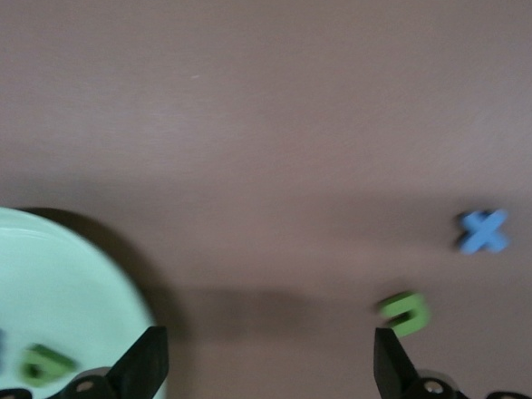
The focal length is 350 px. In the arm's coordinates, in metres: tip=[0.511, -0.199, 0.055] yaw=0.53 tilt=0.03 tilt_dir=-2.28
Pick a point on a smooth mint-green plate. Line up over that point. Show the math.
Smooth mint-green plate: pixel (67, 301)
Going straight down, the gripper lands at: (280, 302)
Offset right in the image ~ -0.139 m
Offset up in the image ~ 0.002 m
Image right, in the arm's axes = (cos(yaw), sin(yaw)) = (cos(0.53), sin(0.53)) = (0.863, 0.506)
Image up, in the arm's axes = (-sin(yaw), cos(yaw)) = (-0.506, 0.863)
Move = offset right * image right + offset up * image up = -0.139 * (0.863, 0.506) + 0.002 * (-0.506, 0.863) = (-0.121, -0.069) m
Target = tip + move = (0.511, -0.199) + (-0.121, -0.069) = (0.390, -0.268) m
Length of the move = sqrt((-0.121)**2 + (-0.069)**2) = 0.139 m
Lined up already (within 0.02 m)? 0.139 >= 0.02, so no
